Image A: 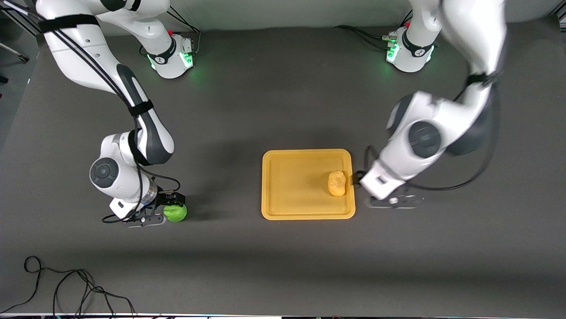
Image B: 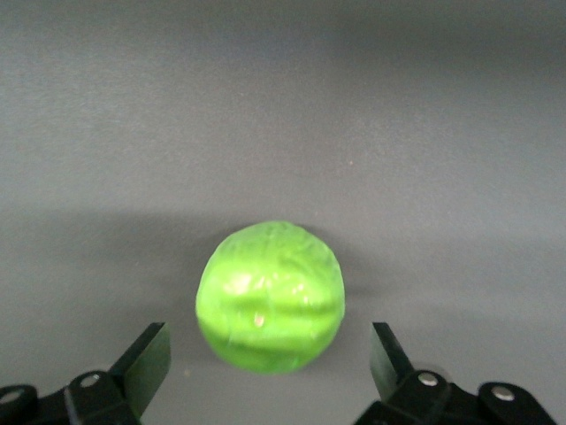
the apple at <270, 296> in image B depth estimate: 5.6 inches.
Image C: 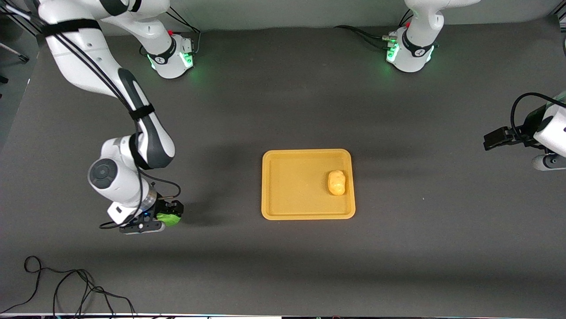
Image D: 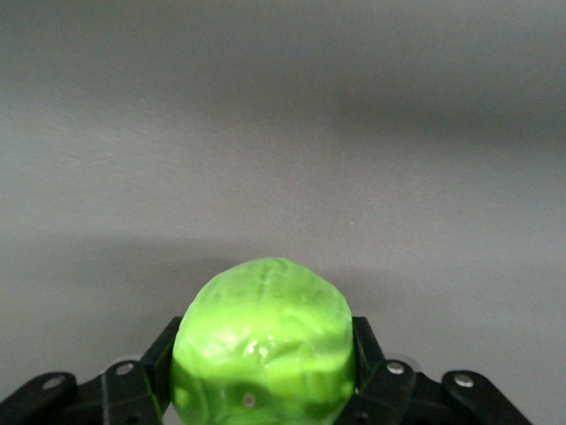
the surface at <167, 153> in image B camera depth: 8.1 inches.
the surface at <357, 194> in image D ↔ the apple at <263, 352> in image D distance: 5.9 inches.
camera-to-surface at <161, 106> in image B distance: 8.0 inches.
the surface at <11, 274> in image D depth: 9.4 inches.
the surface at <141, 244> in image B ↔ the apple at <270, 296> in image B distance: 4.2 inches.
